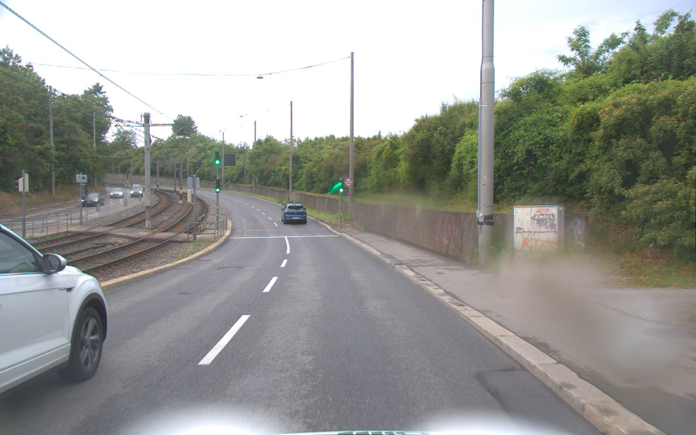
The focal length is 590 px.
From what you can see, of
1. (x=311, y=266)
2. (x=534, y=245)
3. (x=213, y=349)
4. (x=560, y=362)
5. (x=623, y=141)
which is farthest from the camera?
(x=311, y=266)

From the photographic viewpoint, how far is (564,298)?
9511 millimetres

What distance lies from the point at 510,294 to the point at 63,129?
229ft

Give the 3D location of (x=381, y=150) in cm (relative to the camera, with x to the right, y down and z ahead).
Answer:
(196, -433, 4184)

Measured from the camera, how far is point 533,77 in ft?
57.4

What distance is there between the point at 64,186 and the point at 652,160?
72.8m

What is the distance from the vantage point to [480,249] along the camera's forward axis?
51.3 feet

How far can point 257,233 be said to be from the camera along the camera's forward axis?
35695 millimetres

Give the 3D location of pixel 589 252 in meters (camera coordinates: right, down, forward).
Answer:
(5.75, 0.90, 14.27)

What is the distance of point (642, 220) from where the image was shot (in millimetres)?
14530

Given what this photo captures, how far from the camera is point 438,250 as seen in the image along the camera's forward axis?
20410 mm

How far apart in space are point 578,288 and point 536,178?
7.48 meters

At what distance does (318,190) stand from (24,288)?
182 feet

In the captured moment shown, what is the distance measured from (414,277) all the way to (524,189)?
6.49 meters

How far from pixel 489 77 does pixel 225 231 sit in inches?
952

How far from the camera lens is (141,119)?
38.1 metres

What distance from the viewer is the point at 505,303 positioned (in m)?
9.18

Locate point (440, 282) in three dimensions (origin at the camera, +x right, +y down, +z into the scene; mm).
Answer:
(1813, 1363, 12279)

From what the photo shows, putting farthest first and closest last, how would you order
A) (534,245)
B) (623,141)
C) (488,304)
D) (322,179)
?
(322,179), (534,245), (623,141), (488,304)

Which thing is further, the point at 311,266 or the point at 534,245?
the point at 311,266

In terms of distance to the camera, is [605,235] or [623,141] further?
[605,235]

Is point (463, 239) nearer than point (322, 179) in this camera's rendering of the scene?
Yes

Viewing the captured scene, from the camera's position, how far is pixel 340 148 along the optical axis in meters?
59.6
